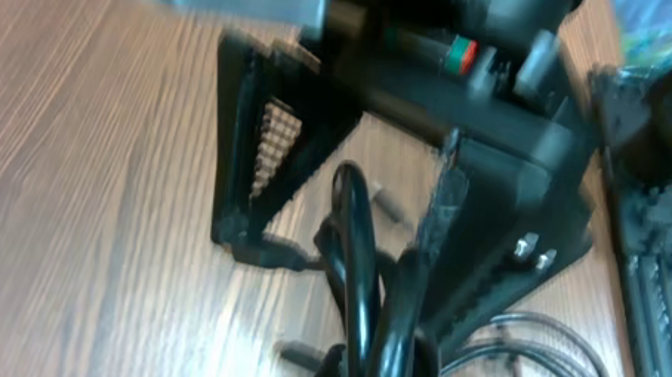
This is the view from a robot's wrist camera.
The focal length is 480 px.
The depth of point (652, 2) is 90.7 cm.
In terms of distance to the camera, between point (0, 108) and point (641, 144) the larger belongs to point (0, 108).
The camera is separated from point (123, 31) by 55.9 cm.
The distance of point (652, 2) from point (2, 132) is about 108.3 cm.
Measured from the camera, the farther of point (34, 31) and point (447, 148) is point (34, 31).
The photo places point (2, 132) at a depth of 48.9 cm.
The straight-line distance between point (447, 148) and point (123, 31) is 54.7 cm.
